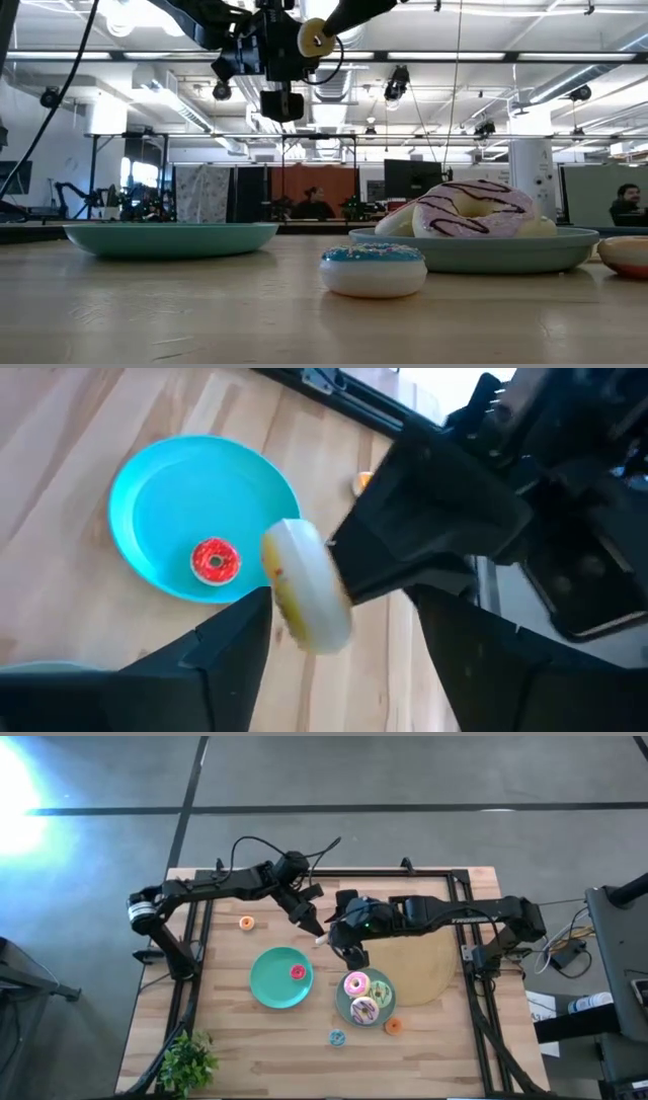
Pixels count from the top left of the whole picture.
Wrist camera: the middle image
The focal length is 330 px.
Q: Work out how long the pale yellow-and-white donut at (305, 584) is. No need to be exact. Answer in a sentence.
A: Judging from the image, the pale yellow-and-white donut at (305, 584) is about 4 cm long.
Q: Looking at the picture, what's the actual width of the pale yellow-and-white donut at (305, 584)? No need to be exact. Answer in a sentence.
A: To grasp the pale yellow-and-white donut at (305, 584), the gripper must open about 2 cm.
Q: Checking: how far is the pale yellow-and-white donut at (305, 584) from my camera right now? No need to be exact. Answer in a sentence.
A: The estimated depth of the pale yellow-and-white donut at (305, 584) from the camera is 9 cm.
